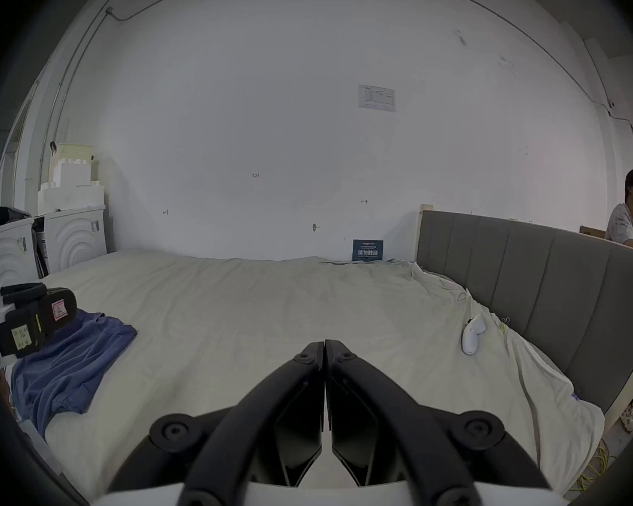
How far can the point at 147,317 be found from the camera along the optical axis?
18.18 inches

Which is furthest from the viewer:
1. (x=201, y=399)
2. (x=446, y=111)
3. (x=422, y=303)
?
(x=446, y=111)

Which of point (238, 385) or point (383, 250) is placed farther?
point (383, 250)

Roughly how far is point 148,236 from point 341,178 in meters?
1.349

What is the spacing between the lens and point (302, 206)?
1150 mm

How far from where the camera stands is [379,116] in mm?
1020

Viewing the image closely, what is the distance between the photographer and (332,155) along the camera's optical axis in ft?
3.559

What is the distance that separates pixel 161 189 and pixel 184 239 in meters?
0.384

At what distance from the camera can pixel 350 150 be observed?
1.076 metres

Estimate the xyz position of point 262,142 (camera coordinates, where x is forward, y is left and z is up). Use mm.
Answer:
(1070, 306, 615)

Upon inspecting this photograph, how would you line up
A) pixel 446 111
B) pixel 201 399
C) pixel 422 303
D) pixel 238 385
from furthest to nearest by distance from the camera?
pixel 446 111
pixel 422 303
pixel 238 385
pixel 201 399

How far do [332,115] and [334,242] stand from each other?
0.726 metres

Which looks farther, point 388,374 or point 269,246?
point 269,246

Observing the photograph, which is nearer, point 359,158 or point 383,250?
point 359,158

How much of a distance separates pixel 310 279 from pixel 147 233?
1240 mm

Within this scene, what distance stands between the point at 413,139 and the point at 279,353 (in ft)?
4.107

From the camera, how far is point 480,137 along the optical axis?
99.7cm

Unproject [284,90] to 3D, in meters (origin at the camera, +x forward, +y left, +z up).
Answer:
(0.992, 0.195, 0.932)

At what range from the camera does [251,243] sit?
3.915 feet

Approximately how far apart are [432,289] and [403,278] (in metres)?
0.151

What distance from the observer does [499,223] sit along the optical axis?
1.550 ft

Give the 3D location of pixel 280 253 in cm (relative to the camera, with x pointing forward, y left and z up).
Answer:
(120.4, 20.3, -0.4)

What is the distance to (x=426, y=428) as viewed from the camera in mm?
41
